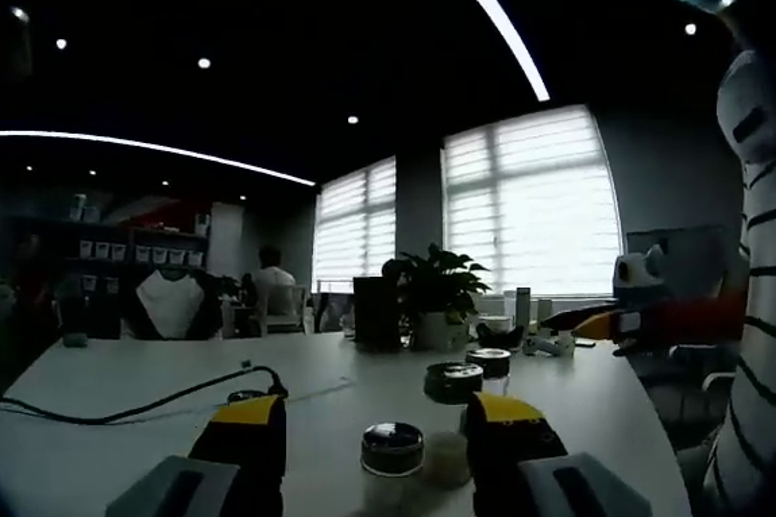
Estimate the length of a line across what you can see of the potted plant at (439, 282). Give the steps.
Actual size ≈ 30.6 cm
Endpoints: (428, 255), (460, 333)
Size in the image = √((460 − 428)² + (333 − 255)²) = 84 px
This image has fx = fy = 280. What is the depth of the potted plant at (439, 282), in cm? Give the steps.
Distance from the camera = focal length × actual size ÷ size in the image = 280 × 30.6 ÷ 84 = 102.0 cm
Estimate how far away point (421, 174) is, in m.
3.06
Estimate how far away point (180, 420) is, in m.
0.28
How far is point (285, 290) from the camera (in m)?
2.60
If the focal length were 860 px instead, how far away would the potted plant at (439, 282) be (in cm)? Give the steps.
Distance from the camera = focal length × actual size ÷ size in the image = 860 × 30.6 ÷ 84 = 313.3 cm
